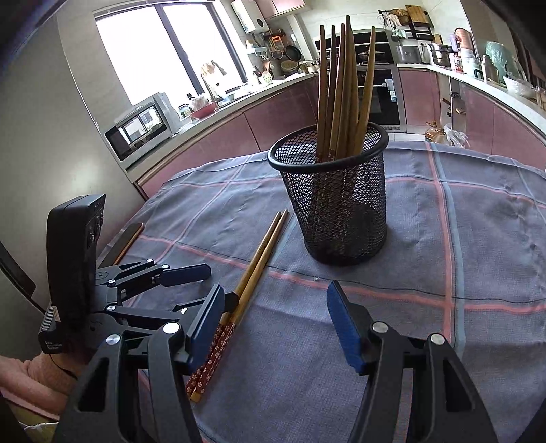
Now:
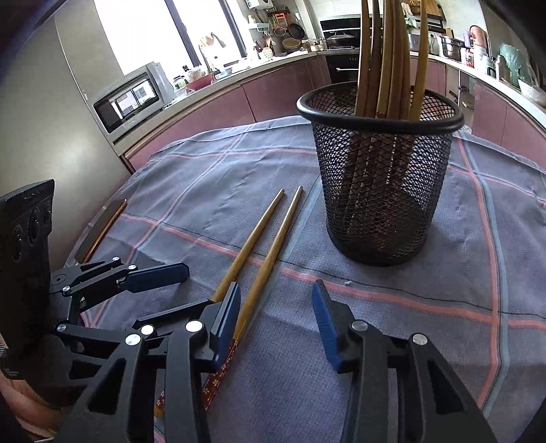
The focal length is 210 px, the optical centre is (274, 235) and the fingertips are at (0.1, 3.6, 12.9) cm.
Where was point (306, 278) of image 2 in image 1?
[286, 277]
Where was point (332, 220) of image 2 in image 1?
[304, 233]
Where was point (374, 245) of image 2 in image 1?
[335, 250]
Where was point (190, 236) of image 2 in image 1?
[201, 252]
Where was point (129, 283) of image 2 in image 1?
[163, 279]
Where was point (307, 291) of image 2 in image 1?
[286, 287]
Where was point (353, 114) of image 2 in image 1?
[314, 152]
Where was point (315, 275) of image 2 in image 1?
[293, 274]
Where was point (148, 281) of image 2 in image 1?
[179, 278]
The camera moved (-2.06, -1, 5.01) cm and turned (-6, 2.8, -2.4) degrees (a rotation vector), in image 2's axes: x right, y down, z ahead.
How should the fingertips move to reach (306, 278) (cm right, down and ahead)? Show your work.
In image 1: (286, 277)
Lens distortion: small
Without the rotation = (286, 277) rotated by (6, -2.8, 2.4) degrees = (274, 255)
Parallax in x = 274 - 306 = -32 px
Pixels from centre = 274 - 274 = 0 px
Depth = (focal length * move right - pixels from centre * move ahead) / parallax = (210 * (-2.06) - 0 * 5.01) / (-32) = (-432.6 - 0) / (-32) = -432.6 / (-32) = 13.5 cm
Right of the camera = (x - centre x) * depth / focal length = (306 - 274) * 13.5 / 210 = 2.1 cm
Down from the camera = (y - centre y) * depth / focal length = (278 - 235) * 13.5 / 210 = 2.8 cm
Offset = (right, down, depth) - fingertips = (2.1, 2.8, 13.5) - (0.1, 3.6, 12.9) = (2.0, -0.8, 0.6) cm
Between the fingers? maybe
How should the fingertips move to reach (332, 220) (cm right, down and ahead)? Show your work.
In image 1: (304, 233)
Lens distortion: small
Without the rotation = (304, 233) rotated by (6, -2.8, 2.4) degrees = (294, 212)
Parallax in x = 294 - 332 = -38 px
Pixels from centre = 294 - 274 = 20 px
Depth = (focal length * move right - pixels from centre * move ahead) / parallax = (210 * (-2.06) - 20 * 5.01) / (-38) = (-432.6 - 100.2) / (-38) = -532.8 / (-38) = 14.0 cm
Right of the camera: about 4.0 cm
Down from the camera: about -1.1 cm
Offset = (right, down, depth) - fingertips = (4.0, -1.1, 14.0) - (0.1, 3.6, 12.9) = (3.9, -4.7, 1.1) cm
Between the fingers? no
